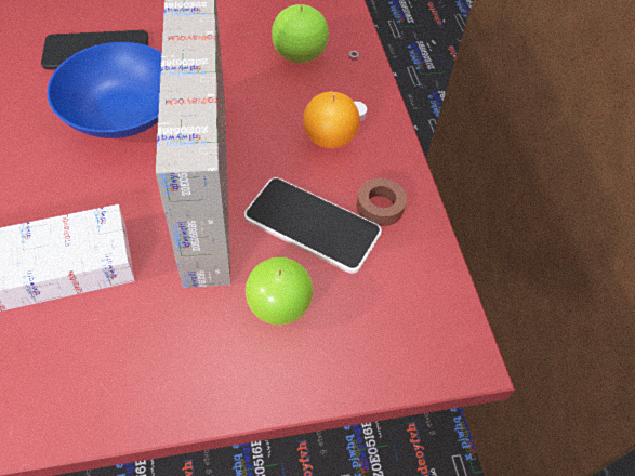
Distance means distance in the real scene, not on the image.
Between the spot at (x=38, y=374) and the spot at (x=368, y=224), the distance is 377mm.
Between the bowl near (x=108, y=90) and the spot at (x=25, y=349), the distance is 367mm.
Between the box near (x=194, y=132) and the spot at (x=313, y=213), the distance is 220mm.
Between the spot at (x=370, y=108) and the spot at (x=300, y=267), the distance is 303mm.
From the lens, the spot at (x=300, y=267) is about 629mm away.
From the look of it, the spot at (x=185, y=214) is 563mm from the camera.
Of the bowl near (x=108, y=90) and the box near (x=194, y=132), the one sitting further away is the bowl.
